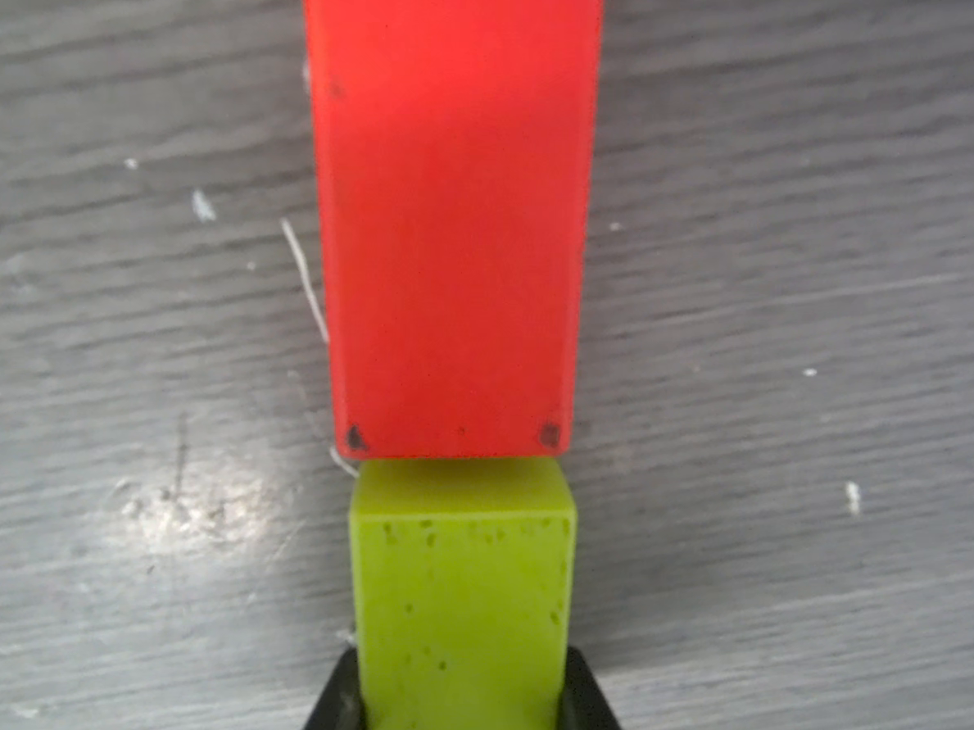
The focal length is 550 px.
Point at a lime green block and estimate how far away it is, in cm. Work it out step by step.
Location: (460, 528)
Edges: (360, 654), (565, 651)
Span in the image = √((565 - 360)² + (654 - 651)²) = 205 px
Actual span ≈ 2.8 cm
Depth = focal length × actual span / span in the image = 550 × 2.8 / 205 = 7.5 cm
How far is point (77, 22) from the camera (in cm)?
6.4
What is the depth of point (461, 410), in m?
0.064
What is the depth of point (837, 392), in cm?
8.3
